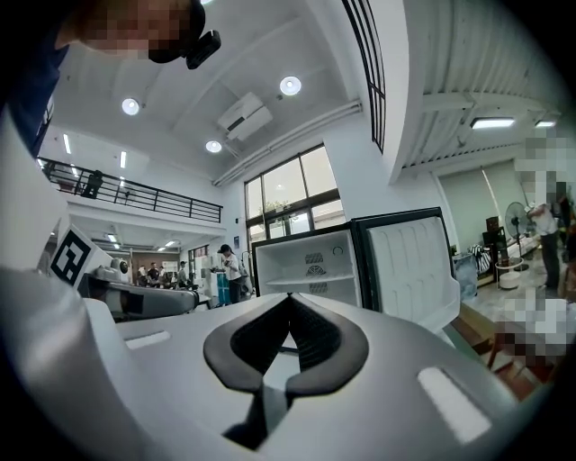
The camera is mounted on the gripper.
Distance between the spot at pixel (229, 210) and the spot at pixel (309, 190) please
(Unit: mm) 3177 mm
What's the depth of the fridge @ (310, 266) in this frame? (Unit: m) 0.659 m
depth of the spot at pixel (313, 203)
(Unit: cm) 378.8 cm
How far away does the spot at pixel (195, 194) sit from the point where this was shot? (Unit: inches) 168.5 in
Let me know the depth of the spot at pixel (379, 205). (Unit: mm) 2656 mm
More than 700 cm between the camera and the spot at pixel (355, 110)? no
